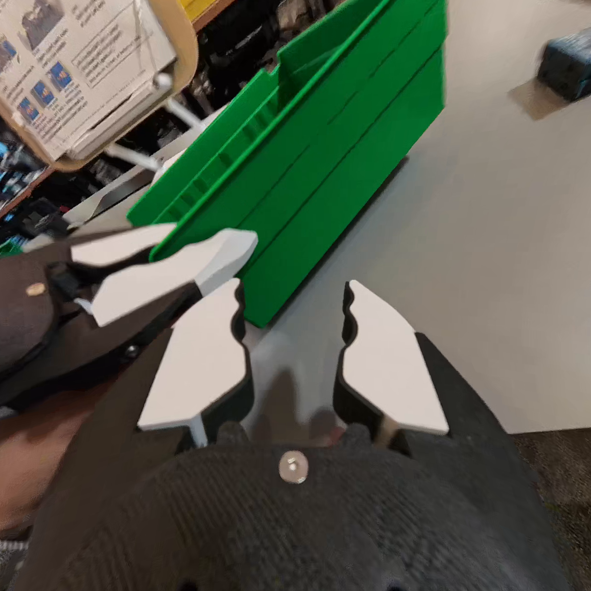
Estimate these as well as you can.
Query: Under 10 centimetres from the camera, pixel [524, 388]? Write 1 for yes and 0 for no.
Result: 0
Query: In this image, which is closer: pixel [557, 534] or pixel [41, 52]?
Result: Pixel [41, 52]
Query: Determine whether pixel [382, 256] is positioned farther from the camera than pixel [239, 123]. Write 1 for yes and 0 for no.
Result: 0
Query: What's nearer the camera in this picture, pixel [523, 377] or pixel [236, 67]?
Result: Pixel [523, 377]
